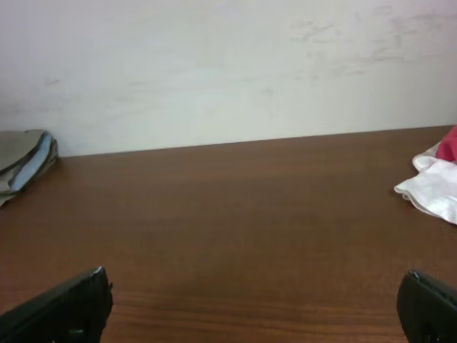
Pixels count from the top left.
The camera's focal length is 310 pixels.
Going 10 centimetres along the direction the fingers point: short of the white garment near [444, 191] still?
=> Yep.
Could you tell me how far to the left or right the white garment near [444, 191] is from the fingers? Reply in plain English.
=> To line the gripper up with the white garment near [444, 191], it needs to move 235 millimetres right.
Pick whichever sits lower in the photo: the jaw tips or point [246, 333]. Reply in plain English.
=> In the photo, point [246, 333] appears lower than the jaw tips.
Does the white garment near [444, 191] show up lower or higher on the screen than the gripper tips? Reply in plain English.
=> The white garment near [444, 191] is higher in the image.
